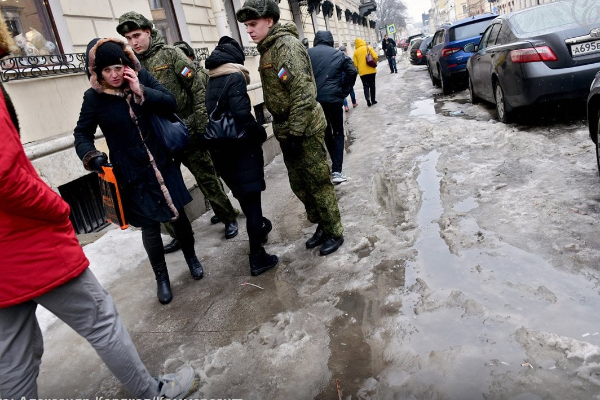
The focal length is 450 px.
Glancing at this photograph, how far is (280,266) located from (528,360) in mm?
2019

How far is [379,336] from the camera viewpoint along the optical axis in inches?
99.0

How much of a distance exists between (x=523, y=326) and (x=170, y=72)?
344 cm

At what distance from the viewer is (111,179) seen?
2819 millimetres

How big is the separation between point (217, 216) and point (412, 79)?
15.3m

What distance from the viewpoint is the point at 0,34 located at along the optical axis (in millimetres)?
1705

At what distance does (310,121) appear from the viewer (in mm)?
3398

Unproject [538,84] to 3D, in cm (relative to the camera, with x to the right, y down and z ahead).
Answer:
(296, -143, 560)

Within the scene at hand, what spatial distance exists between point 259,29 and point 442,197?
7.80ft

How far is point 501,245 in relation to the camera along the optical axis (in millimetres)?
3248

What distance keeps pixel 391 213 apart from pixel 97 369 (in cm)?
279

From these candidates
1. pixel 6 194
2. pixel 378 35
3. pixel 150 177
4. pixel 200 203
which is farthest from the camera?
pixel 378 35

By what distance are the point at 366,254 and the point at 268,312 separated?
0.98 m

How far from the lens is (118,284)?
12.7 ft

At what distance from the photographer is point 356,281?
316 cm

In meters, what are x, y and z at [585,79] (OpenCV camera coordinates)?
(3.42, -1.45, 5.42)

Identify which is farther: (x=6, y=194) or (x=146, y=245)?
(x=146, y=245)

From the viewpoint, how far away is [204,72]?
4960 millimetres

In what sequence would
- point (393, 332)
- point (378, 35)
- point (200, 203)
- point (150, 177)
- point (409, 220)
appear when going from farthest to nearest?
point (378, 35), point (200, 203), point (409, 220), point (150, 177), point (393, 332)

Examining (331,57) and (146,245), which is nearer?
(146,245)

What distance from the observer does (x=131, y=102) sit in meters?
2.96

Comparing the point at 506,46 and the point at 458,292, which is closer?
the point at 458,292

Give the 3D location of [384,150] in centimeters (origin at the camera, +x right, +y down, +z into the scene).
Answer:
(129, -75, 682)
